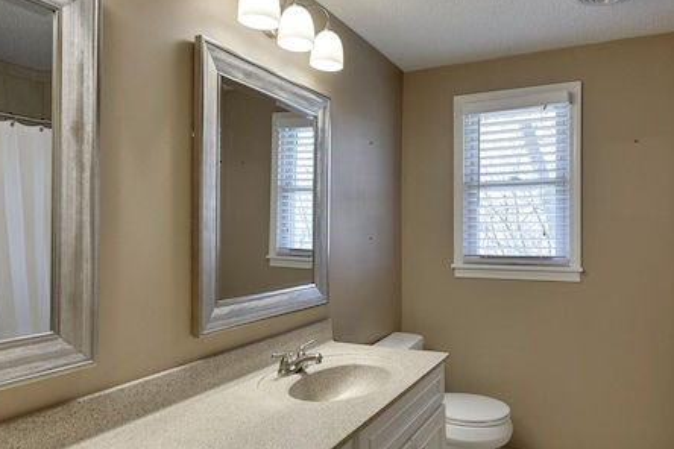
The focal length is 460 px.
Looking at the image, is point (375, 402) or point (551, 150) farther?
point (551, 150)

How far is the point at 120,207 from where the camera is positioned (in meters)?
1.29

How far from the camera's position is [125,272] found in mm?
1294

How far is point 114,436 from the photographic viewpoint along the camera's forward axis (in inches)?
45.9

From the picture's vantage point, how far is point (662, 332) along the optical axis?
7.02 feet

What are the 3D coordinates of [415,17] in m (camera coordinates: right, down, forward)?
(0.38, -0.97, 2.18)

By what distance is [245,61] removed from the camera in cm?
163

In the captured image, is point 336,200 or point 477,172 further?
point 477,172

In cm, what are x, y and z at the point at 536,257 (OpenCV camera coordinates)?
(112, 18, 246)

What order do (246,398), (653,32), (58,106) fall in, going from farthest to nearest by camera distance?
(653,32) > (246,398) > (58,106)

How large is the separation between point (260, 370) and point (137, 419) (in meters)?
0.47

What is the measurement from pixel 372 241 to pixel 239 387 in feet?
4.01

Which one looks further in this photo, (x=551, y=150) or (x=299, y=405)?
(x=551, y=150)

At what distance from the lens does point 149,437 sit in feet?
3.75

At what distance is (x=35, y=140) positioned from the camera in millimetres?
1125

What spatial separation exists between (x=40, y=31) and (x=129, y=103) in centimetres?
24

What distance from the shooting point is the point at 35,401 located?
109 cm

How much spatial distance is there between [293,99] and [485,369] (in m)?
1.84

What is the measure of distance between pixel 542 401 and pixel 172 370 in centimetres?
201

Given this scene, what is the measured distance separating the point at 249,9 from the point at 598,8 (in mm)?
1555

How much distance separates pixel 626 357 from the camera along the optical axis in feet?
7.30

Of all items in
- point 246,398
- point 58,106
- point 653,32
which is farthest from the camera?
point 653,32

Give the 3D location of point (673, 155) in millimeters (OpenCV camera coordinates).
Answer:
(1676, -345, 2134)
